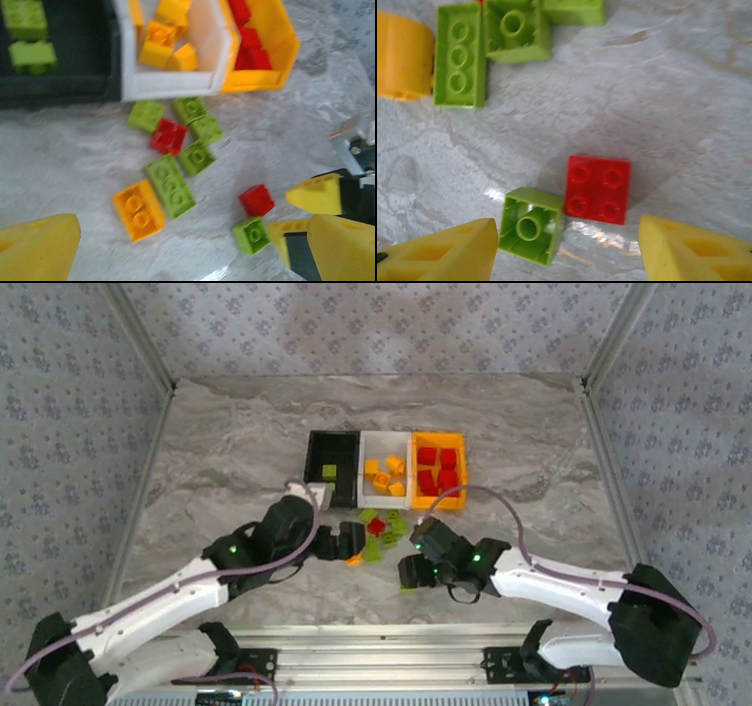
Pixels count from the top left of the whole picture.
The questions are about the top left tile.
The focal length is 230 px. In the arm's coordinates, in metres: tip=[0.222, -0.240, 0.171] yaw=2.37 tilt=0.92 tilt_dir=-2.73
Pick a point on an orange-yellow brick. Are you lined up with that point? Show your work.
Orange-yellow brick: pixel (139, 210)
Where the gripper would land if it went straight down: (126, 230)
Gap right in the image: about 0.009 m
Gap up in the image: about 0.018 m
Image right, in the arm's axes = (cos(yaw), sin(yaw)) = (cos(2.37), sin(2.37)) = (-0.717, 0.697)
Image up, in the arm's axes = (-sin(yaw), cos(yaw)) = (-0.697, -0.717)
Move = gap right * image right + gap up * image up = 0.009 * (-0.717, 0.697) + 0.018 * (-0.697, -0.717) = (-0.019, -0.007) m
Goal = tip + move = (0.222, -0.240) + (-0.019, -0.007) = (0.203, -0.247) m
Length of the move = sqrt((-0.019)^2 + (-0.007)^2) = 0.02025 m
Lined up (within 0.02 m)? 0.02025 >= 0.02, so no
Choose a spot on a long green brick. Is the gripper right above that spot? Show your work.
Long green brick: pixel (170, 186)
Where the gripper would land if it went straight down: (126, 230)
Gap right in the image: about 0.043 m
Gap up in the image: about 0.045 m
Image right, in the arm's axes = (cos(yaw), sin(yaw)) = (cos(2.37), sin(2.37)) = (-0.717, 0.697)
Image up, in the arm's axes = (-sin(yaw), cos(yaw)) = (-0.697, -0.717)
Move = gap right * image right + gap up * image up = 0.043 * (-0.717, 0.697) + 0.045 * (-0.697, -0.717) = (-0.062, -0.002) m
Goal = tip + move = (0.222, -0.240) + (-0.062, -0.002) = (0.160, -0.242) m
Length of the move = sqrt((-0.062)^2 + (-0.002)^2) = 0.062 m
Lined up (within 0.02 m)? 0.062 >= 0.02, so no
